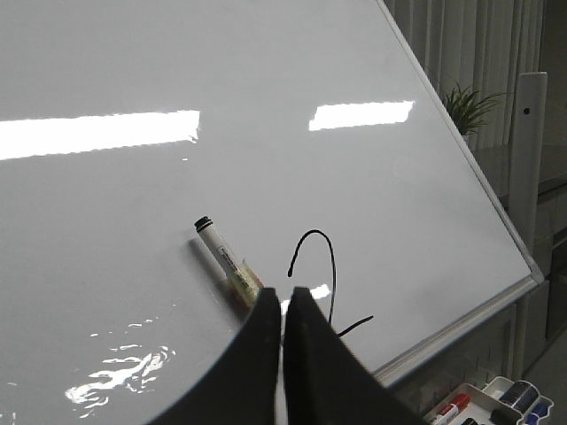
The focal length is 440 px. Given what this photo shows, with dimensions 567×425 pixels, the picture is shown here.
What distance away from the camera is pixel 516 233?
699mm

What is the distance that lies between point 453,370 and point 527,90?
1.388ft

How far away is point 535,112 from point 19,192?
0.672 meters

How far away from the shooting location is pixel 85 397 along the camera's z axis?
276 millimetres

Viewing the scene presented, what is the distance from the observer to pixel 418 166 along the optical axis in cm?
62.0

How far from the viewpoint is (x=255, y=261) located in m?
0.389

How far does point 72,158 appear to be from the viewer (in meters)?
0.342

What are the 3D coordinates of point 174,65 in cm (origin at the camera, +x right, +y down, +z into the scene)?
(-10.9, -12.8, 43.6)

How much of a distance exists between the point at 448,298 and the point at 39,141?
1.499 feet

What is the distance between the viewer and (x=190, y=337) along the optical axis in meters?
0.328

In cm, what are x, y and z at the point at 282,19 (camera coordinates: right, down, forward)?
(-0.3, -23.1, 57.6)

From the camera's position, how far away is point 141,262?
1.096 ft

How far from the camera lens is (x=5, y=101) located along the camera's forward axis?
332 millimetres

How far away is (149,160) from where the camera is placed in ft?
1.239

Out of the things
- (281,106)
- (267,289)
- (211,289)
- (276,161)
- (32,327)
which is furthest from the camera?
(281,106)

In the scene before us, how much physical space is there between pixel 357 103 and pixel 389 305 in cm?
27.8

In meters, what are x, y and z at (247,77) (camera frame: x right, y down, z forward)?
(-0.041, -0.132, 0.491)

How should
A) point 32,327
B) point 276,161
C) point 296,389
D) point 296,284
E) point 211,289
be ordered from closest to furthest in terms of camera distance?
point 296,389 → point 32,327 → point 211,289 → point 296,284 → point 276,161

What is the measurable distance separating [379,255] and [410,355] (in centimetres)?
10.6

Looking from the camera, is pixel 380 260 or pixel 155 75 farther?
pixel 380 260

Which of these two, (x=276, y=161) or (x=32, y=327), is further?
(x=276, y=161)

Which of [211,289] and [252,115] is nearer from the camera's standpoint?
[211,289]

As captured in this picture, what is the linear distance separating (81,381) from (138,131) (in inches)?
7.99
